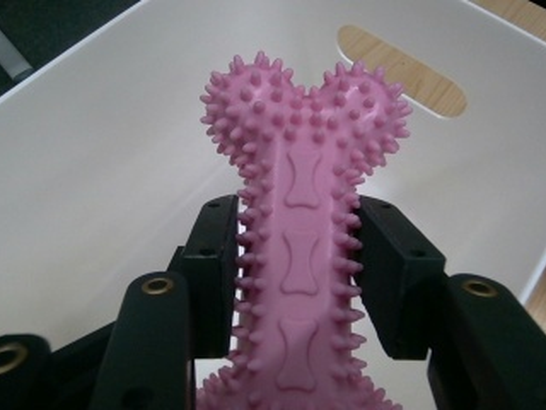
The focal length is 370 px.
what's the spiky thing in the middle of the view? It's a pink bone-shaped chew toy, like one for a dog.
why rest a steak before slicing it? So it keeps more juice
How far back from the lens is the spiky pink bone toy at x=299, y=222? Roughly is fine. 8 cm or so.
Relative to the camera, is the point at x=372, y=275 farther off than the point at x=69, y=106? no
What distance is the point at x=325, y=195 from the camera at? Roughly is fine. Looks like 8 cm.
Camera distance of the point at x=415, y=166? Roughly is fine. I'd say 25 cm.
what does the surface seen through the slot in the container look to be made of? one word Wood
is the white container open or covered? It's open at the top, with no lid on it.
